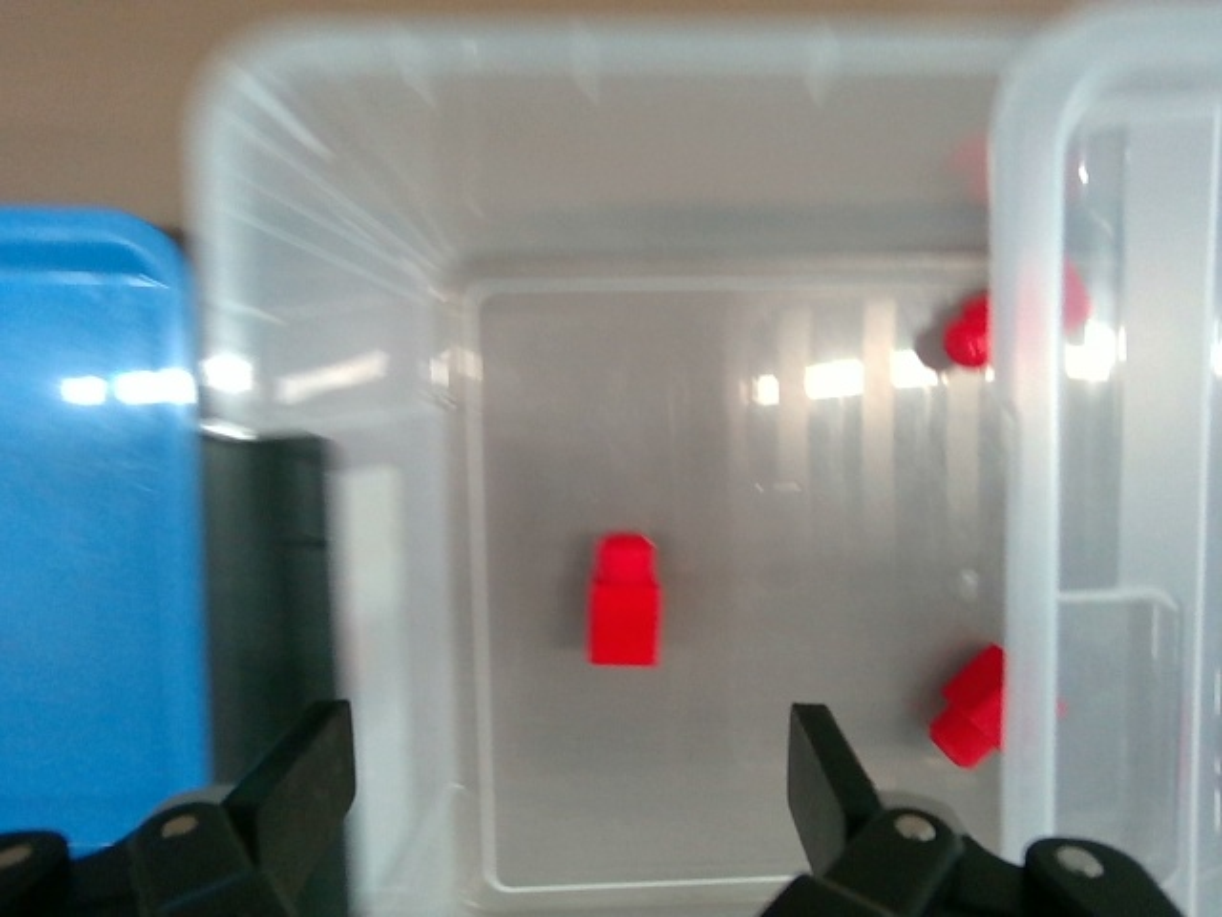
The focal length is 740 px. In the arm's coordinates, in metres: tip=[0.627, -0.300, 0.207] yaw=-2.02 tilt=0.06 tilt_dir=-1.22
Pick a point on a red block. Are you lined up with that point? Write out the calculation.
Red block: pixel (623, 598)
Going straight down, the gripper lands at: (580, 572)
Gap right in the picture ≈ 0.020 m
Gap up in the picture ≈ -0.005 m
Picture right, in the arm's axes = (cos(yaw), sin(yaw)) = (cos(-2.02), sin(-2.02)) = (-0.434, -0.901)
Picture up, in the arm's axes = (-sin(yaw), cos(yaw)) = (0.901, -0.434)
Move = gap right × picture right + gap up × picture up = 0.020 × (-0.434, -0.901) + (-0.005) × (0.901, -0.434) = (-0.013, -0.016) m
New position = tip + move = (0.627, -0.300) + (-0.013, -0.016) = (0.614, -0.316) m
Distance to move = √((-0.013)² + (-0.016)²) = 0.021 m
Lined up (within 0.02 m)? 0.021 ≥ 0.02, so no
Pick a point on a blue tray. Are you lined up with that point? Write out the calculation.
Blue tray: pixel (84, 535)
Going straight down, the gripper lands at: (580, 572)
Gap right in the picture ≈ -0.241 m
Gap up in the picture ≈ 0.024 m
Picture right, in the arm's axes = (cos(yaw), sin(yaw)) = (cos(-2.02), sin(-2.02)) = (-0.434, -0.901)
Picture up, in the arm's axes = (-sin(yaw), cos(yaw)) = (0.901, -0.434)
Move = gap right × picture right + gap up × picture up = -0.241 × (-0.434, -0.901) + 0.024 × (0.901, -0.434) = (0.126, 0.207) m
New position = tip + move = (0.627, -0.300) + (0.126, 0.207) = (0.753, -0.093) m
Distance to move = √(0.126² + 0.207²) = 0.242 m
Lined up (within 0.02 m)? 0.242 ≥ 0.02, so no
